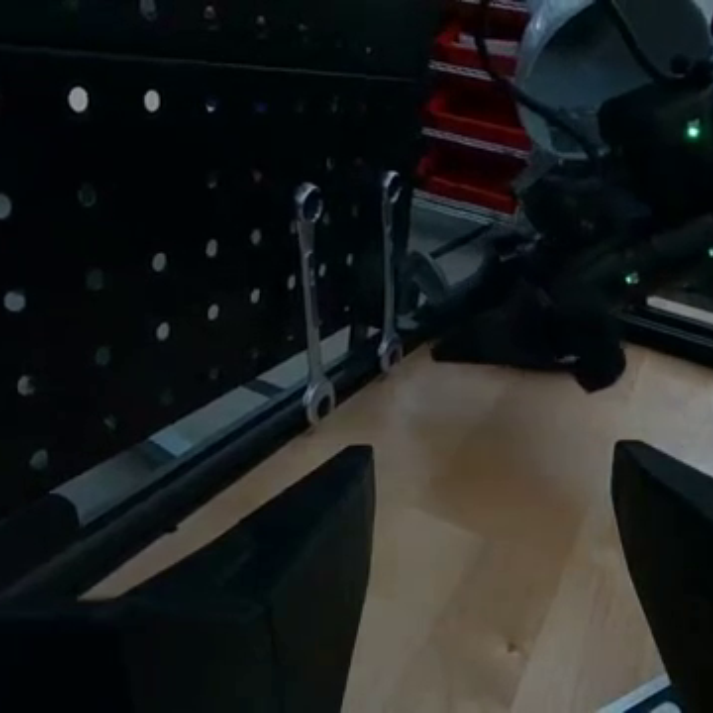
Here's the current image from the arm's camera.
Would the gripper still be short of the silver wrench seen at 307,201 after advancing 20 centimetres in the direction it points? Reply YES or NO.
YES
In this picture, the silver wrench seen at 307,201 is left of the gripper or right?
That's left.
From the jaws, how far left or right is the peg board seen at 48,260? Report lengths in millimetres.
Approximately 145 millimetres left.
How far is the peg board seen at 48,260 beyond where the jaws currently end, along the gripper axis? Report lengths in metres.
Approximately 0.124 metres.
